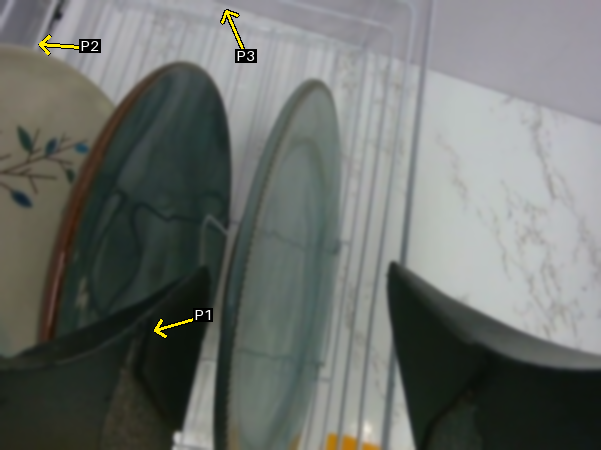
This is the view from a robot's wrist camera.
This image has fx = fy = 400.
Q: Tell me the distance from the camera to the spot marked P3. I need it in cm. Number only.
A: 39.4
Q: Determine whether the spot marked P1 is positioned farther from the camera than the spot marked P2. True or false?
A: False
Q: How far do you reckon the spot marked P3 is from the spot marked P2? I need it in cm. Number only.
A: 17.6
